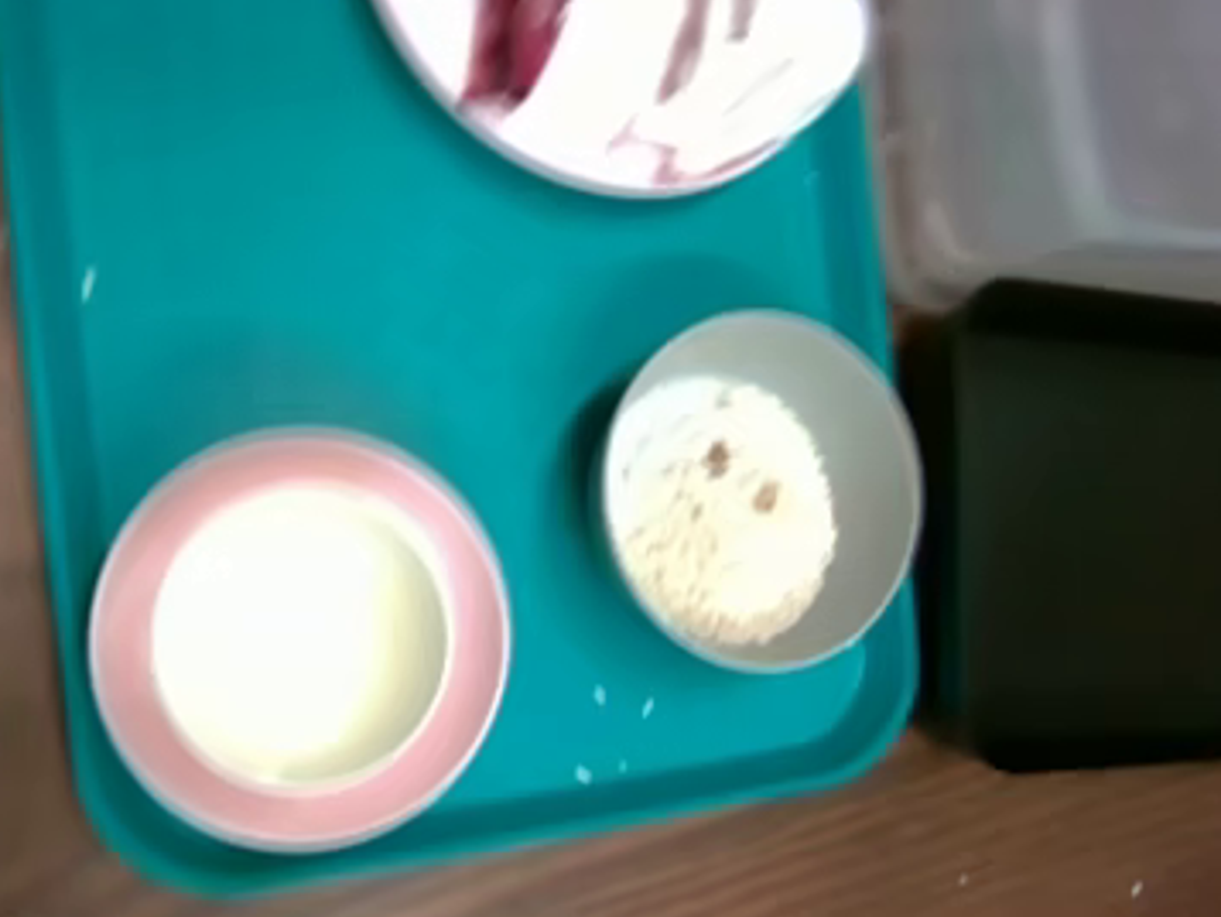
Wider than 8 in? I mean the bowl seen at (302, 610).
No

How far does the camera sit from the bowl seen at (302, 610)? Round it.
Roughly 14 in from the viewpoint.

